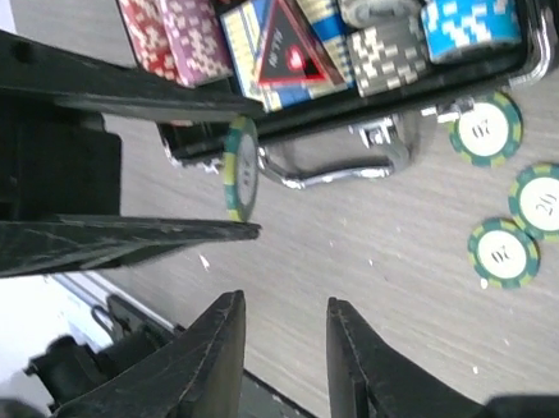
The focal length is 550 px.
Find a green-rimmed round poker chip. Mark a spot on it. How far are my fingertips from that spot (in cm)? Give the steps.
Where the fingertips would meet: pixel (282, 303), depth ≈ 14.9 cm
Green-rimmed round poker chip: pixel (548, 194), depth ≈ 27.3 cm
Forward = object depth - fingertip depth = 27.3 - 14.9 = 12.4 cm
Right of the fingertips ≈ 12.9 cm
Down from the fingertips ≈ -4.0 cm
Total distance = sqrt(forward^2 + right^2 + down^2) = sqrt(12.4^2 + 12.9^2 + (-4.0)^2) = 18.3 cm
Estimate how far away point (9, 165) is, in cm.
20.6
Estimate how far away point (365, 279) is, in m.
0.384
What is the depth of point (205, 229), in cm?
19.9
